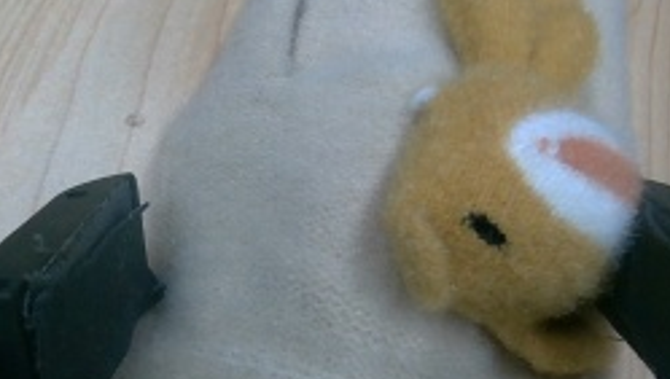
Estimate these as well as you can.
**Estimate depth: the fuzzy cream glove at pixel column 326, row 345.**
Estimated at 79 millimetres.

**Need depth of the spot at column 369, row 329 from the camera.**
79 millimetres from the camera.

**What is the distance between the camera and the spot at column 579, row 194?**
Estimated at 79 millimetres.

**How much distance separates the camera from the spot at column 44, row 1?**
The depth is 152 millimetres.

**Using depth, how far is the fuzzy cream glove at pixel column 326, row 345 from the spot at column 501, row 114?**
~40 millimetres

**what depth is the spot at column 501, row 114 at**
I'd say 82 millimetres.

